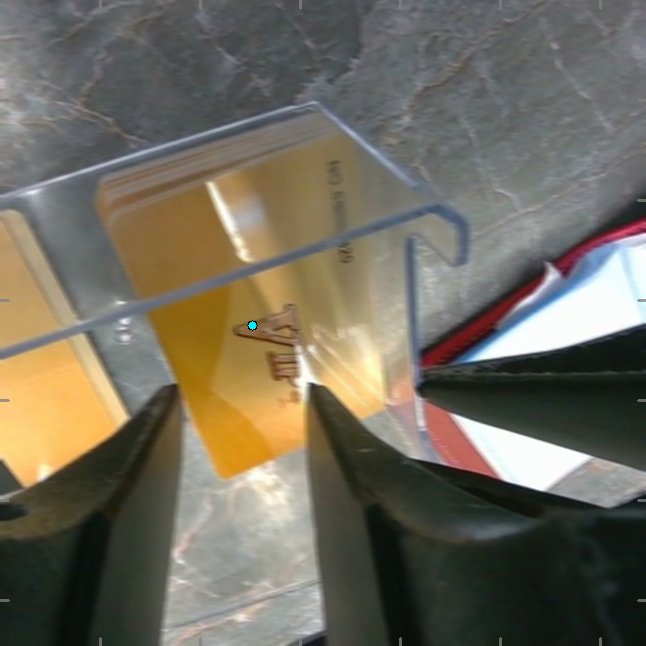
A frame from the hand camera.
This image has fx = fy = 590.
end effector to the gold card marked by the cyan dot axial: 7 mm
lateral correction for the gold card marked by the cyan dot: right by 2 mm
